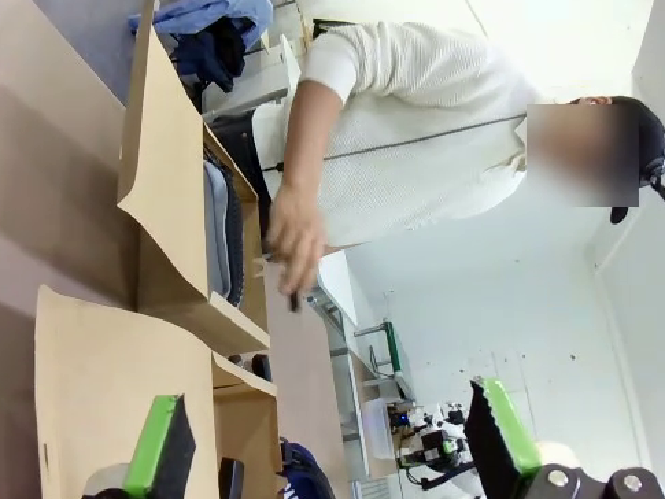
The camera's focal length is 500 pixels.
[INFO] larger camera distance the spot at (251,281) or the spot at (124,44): the spot at (124,44)
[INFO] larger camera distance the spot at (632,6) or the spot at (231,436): the spot at (632,6)
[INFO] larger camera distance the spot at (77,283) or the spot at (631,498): the spot at (77,283)
